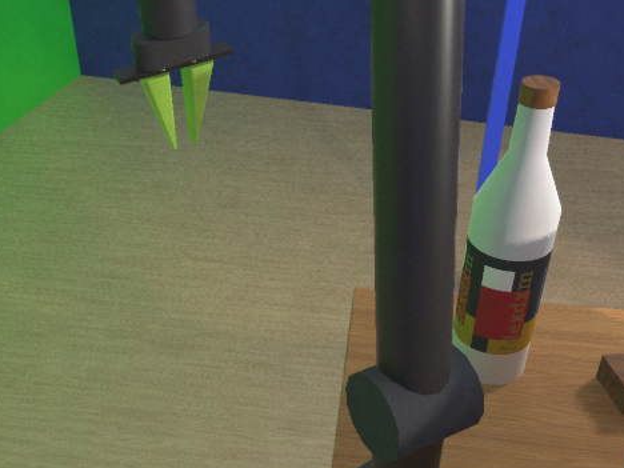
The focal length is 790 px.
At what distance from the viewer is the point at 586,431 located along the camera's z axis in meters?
0.747

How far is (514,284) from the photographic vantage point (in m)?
0.730

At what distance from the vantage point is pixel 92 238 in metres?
2.703

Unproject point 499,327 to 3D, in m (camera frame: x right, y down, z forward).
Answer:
(0.176, 0.089, 0.757)

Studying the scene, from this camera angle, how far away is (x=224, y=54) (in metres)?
0.818

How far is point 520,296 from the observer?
738mm

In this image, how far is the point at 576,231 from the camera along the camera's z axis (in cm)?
278.2

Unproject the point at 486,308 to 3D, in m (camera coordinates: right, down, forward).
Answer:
(0.163, 0.071, 0.751)

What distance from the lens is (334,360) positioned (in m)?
2.191

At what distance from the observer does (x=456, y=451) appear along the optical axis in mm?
721

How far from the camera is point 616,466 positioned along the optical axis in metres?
0.712
